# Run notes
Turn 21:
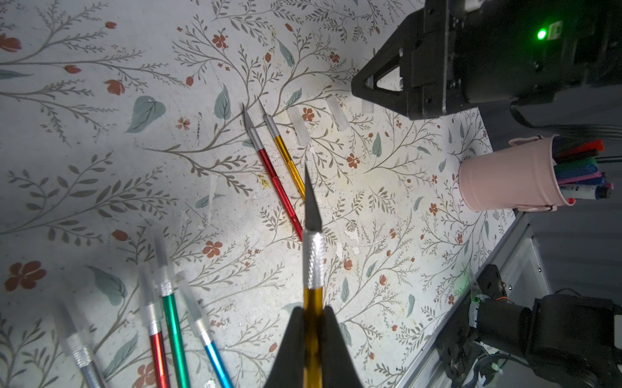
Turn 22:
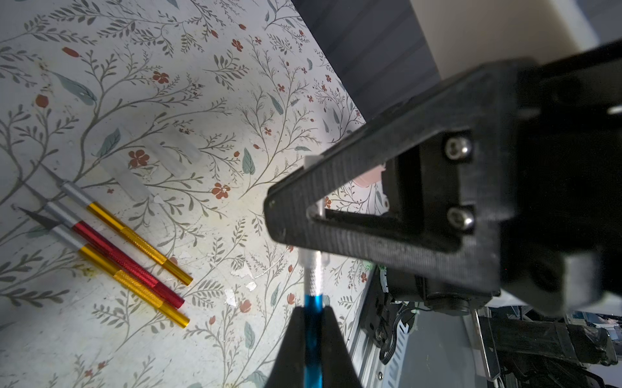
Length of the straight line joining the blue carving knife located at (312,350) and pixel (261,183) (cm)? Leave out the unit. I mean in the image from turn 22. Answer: 21.1
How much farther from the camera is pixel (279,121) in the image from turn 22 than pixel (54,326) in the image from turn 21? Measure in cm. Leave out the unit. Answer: 18.5
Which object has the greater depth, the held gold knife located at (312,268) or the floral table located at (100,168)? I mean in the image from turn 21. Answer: floral table
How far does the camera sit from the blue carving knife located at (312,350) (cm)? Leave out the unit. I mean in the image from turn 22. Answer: 7.8
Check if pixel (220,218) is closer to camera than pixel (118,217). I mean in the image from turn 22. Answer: No
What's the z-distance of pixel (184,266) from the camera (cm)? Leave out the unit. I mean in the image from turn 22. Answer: 19.3
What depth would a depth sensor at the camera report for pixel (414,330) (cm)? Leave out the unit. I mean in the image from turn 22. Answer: 39.8
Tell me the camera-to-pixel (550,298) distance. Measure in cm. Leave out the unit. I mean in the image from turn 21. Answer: 27.5
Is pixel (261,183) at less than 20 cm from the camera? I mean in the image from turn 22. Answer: No
